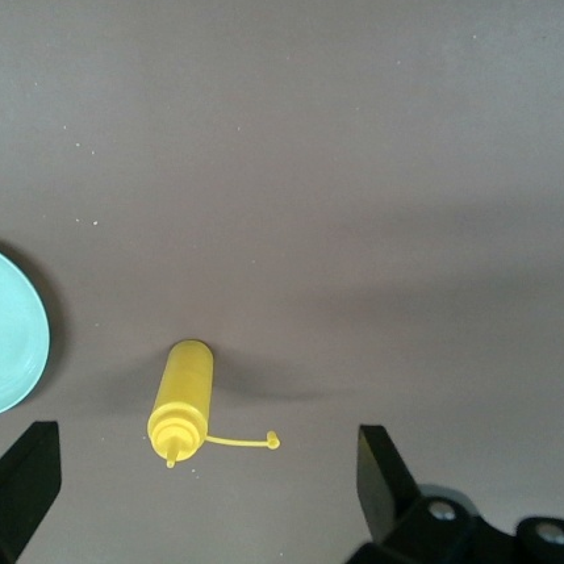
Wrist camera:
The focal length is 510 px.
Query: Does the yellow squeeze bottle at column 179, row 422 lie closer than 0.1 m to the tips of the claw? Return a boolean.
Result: False
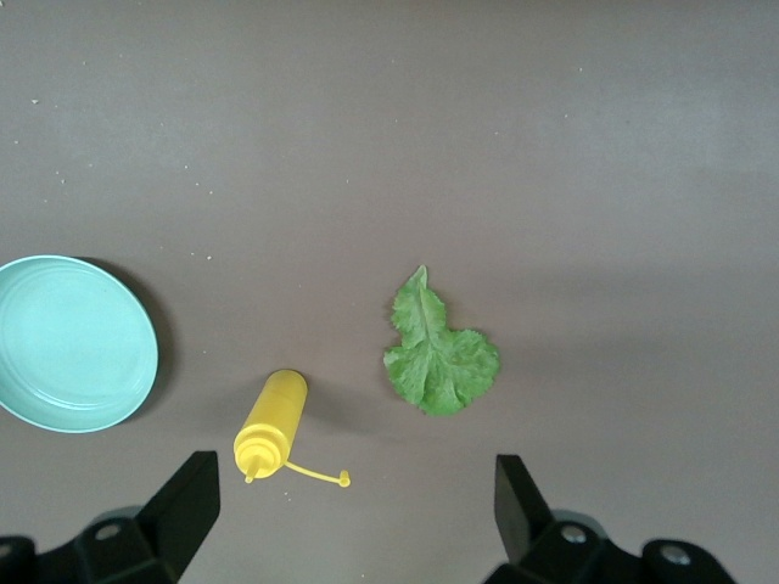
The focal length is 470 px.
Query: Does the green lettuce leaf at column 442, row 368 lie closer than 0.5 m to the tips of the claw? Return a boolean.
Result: True
